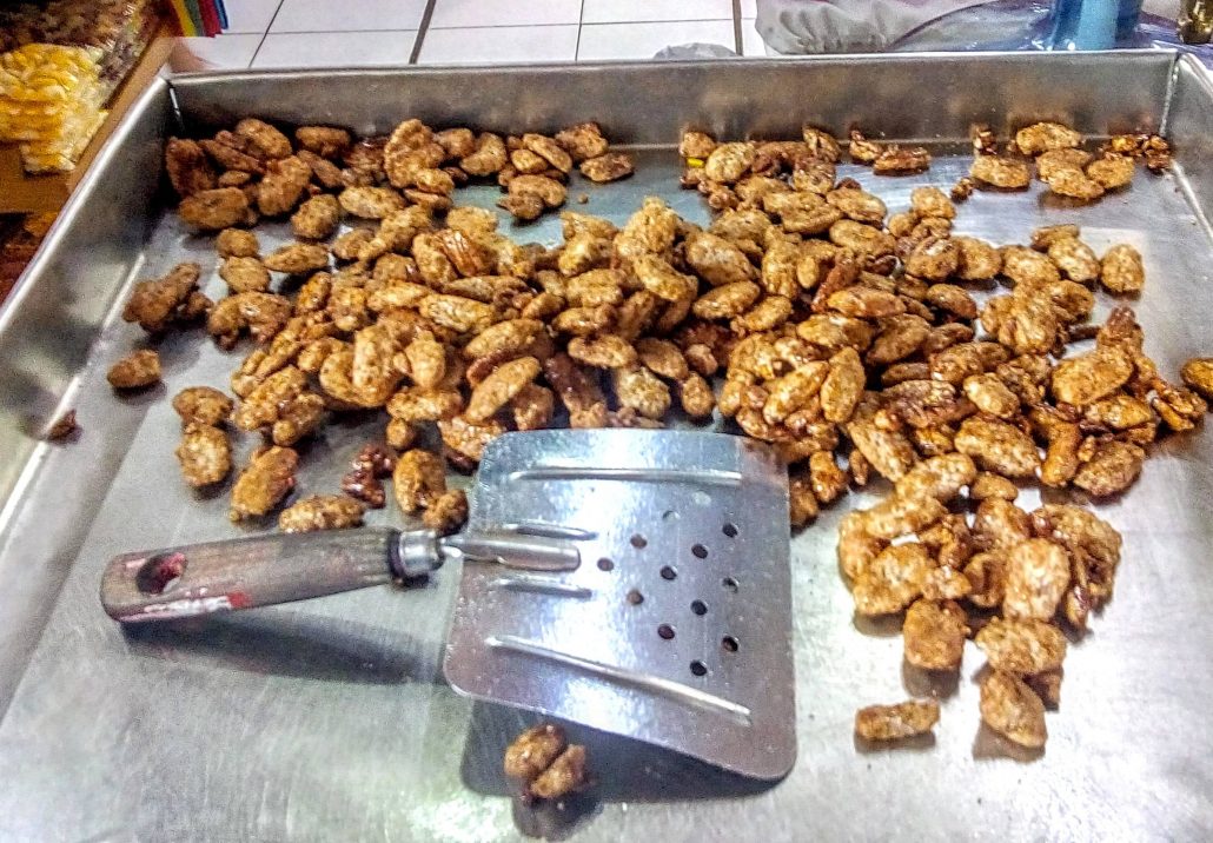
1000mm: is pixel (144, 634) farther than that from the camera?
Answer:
No.
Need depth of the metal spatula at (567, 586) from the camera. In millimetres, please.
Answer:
The depth is 509mm.
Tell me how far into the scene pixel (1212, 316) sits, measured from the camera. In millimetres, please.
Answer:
The depth is 625mm.
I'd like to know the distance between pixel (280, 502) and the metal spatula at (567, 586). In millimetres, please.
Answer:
Somewhere around 137mm.
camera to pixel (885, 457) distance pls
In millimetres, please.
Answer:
558mm, roughly.
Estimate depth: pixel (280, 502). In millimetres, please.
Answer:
The camera is 573mm from pixel (280, 502).
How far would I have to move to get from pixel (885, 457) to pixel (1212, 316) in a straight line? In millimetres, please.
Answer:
Approximately 181mm.
